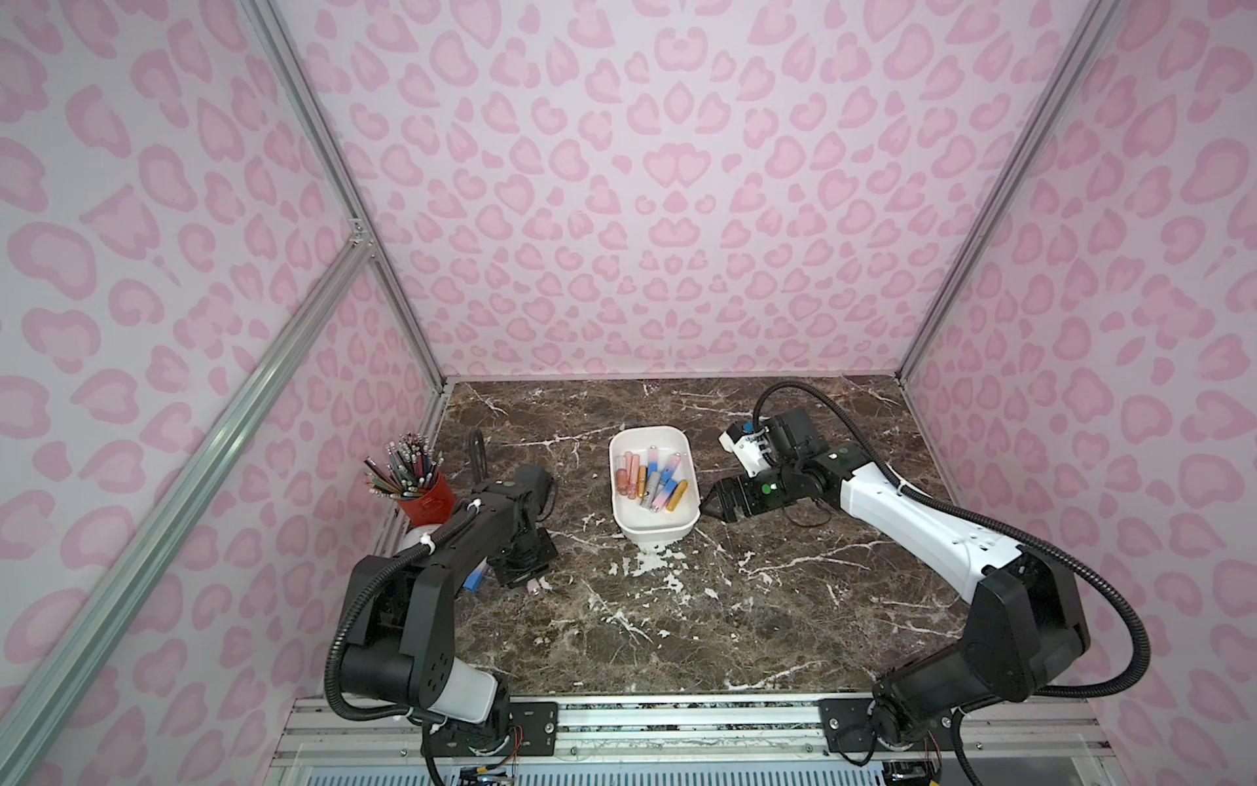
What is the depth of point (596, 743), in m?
0.743
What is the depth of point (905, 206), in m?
0.945
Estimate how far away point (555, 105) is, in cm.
82.2
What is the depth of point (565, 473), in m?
1.058
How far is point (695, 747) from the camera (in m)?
0.738
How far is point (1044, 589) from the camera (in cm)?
46.8
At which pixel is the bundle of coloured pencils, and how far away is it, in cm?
(412, 466), 88.6 cm
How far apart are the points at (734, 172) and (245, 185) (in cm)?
77.1
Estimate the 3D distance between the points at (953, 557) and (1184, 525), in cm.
43.5
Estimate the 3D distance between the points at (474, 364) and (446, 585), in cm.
88.7
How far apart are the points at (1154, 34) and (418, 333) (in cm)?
134.4
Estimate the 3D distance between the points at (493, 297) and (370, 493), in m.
0.490
